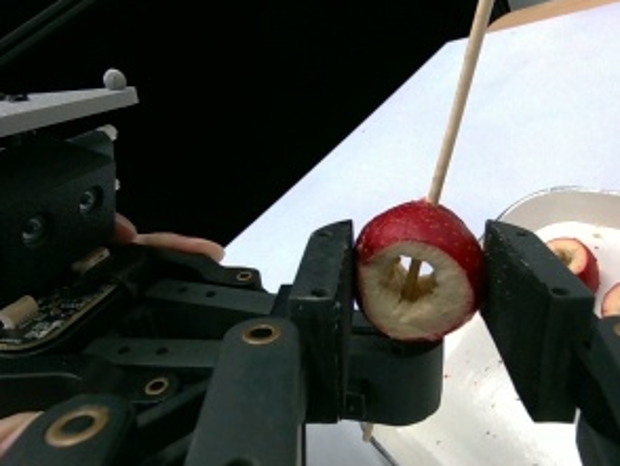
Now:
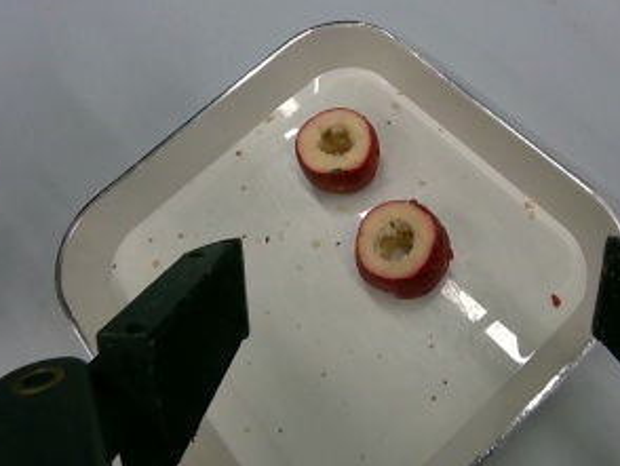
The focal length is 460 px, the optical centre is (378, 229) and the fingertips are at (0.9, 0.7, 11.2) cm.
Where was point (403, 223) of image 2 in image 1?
out of view
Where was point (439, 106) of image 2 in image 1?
out of view
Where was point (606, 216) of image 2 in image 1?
out of view
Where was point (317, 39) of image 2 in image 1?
[520, 212]
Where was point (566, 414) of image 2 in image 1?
out of view
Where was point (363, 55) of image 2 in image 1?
[556, 212]
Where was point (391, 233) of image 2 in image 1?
out of view
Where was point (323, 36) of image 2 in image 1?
[523, 209]
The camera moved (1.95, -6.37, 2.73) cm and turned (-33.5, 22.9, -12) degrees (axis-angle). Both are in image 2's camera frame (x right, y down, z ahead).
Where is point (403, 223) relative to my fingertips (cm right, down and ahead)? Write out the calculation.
Match in image 1: out of view, so can't triangulate
Depth by eye ≈ 14.4 cm
Right of the camera = (x − centre x) × depth / focal length = (403 − 378) × 14.4 / 460 = 0.8 cm
Down from the camera = (y − centre y) × depth / focal length = (223 − 229) × 14.4 / 460 = -0.2 cm
Offset = (right, down, depth) − fingertips = (0.8, -0.2, 14.4) − (0.9, 0.7, 11.2) = (-0.1, -0.9, 3.2) cm
Between the fingers? no
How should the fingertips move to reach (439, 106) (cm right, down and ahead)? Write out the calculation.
Match in image 1: out of view, so can't triangulate
Depth by eye ≈ 17.0 cm
Right of the camera = (x − centre x) × depth / focal length = (439 − 378) × 17.0 / 460 = 2.3 cm
Down from the camera = (y − centre y) × depth / focal length = (106 − 229) × 17.0 / 460 = -4.5 cm
Offset = (right, down, depth) − fingertips = (2.3, -4.5, 17.0) − (0.9, 0.7, 11.2) = (1.4, -5.2, 5.8) cm
Between the fingers? no
